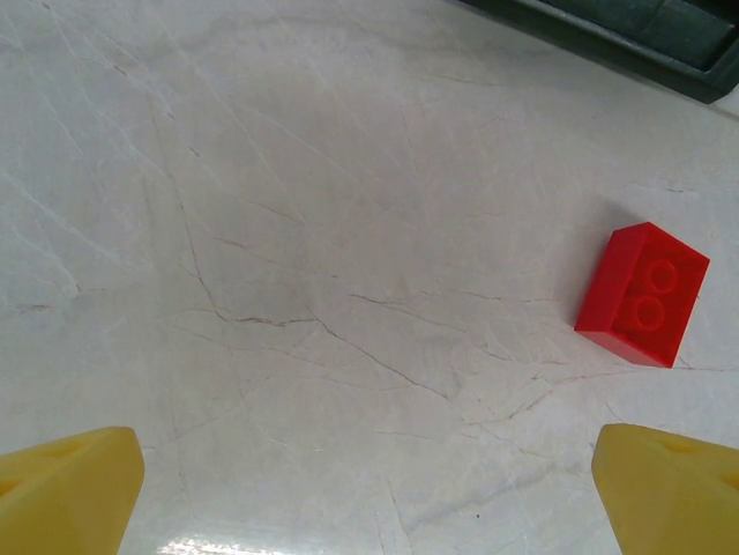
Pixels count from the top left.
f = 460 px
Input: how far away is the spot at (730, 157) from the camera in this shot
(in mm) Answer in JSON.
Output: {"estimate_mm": 213}
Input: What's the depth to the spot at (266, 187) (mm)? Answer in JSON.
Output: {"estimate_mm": 170}
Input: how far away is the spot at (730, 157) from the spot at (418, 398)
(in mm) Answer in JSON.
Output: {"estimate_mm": 189}
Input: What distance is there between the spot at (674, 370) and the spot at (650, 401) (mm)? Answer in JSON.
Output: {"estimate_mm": 19}
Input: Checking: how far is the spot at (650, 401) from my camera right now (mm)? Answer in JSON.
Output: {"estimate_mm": 194}
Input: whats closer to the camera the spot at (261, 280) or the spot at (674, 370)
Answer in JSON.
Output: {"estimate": "spot at (261, 280)"}
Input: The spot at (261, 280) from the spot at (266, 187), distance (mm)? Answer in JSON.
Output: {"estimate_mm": 35}
